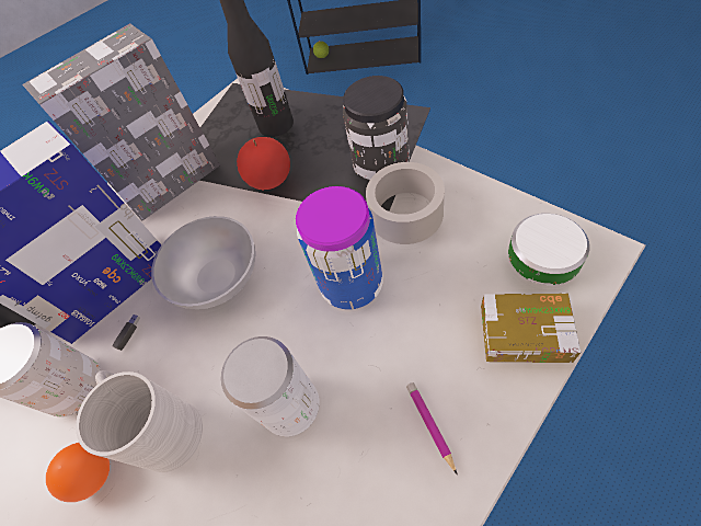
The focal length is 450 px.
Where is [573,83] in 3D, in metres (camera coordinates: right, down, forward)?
(0.941, -0.756, 1.903)

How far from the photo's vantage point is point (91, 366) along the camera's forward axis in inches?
21.03

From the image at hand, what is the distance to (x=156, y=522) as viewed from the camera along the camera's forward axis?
1.492 feet

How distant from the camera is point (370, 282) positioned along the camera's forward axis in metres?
0.512

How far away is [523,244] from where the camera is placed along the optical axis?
52.3cm

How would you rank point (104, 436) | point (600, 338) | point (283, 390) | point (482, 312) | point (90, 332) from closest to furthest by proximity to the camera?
point (283, 390) → point (104, 436) → point (482, 312) → point (90, 332) → point (600, 338)

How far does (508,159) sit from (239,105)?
1.247 m

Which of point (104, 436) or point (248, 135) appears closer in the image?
point (104, 436)

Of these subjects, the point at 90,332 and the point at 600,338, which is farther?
the point at 600,338

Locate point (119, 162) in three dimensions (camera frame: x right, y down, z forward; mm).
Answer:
(-306, -133, 599)

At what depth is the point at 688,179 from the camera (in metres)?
1.571

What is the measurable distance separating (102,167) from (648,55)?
222.4cm

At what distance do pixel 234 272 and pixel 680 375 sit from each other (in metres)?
1.274

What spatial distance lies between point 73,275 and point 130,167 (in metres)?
0.170

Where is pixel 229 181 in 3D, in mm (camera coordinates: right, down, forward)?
(-187, -126, 695)

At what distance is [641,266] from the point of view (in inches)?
56.06

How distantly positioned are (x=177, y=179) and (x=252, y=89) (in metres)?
0.173

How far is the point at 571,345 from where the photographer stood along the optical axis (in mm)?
457

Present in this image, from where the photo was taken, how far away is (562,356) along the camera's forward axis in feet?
1.524

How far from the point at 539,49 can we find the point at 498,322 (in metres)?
2.007

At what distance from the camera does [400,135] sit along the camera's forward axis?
58.5 cm

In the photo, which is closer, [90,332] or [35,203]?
[35,203]

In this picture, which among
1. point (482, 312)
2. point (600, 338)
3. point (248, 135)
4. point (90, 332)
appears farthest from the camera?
point (600, 338)
